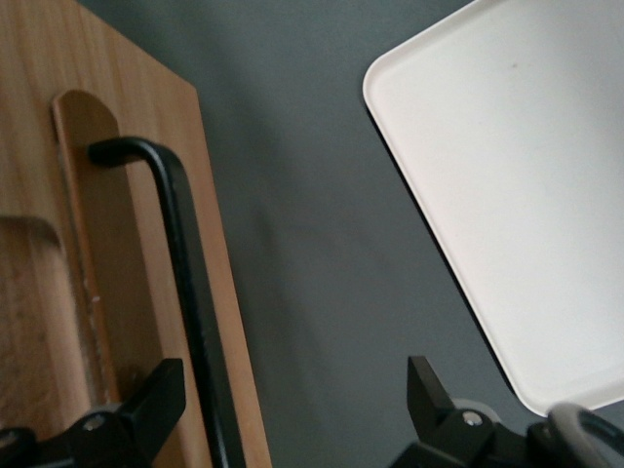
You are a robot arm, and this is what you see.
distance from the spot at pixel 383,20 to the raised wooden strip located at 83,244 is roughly 35.9 cm
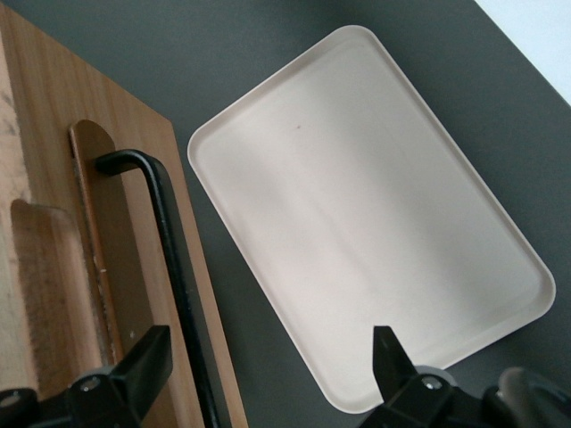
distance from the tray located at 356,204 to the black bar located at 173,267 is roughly 27.8 cm
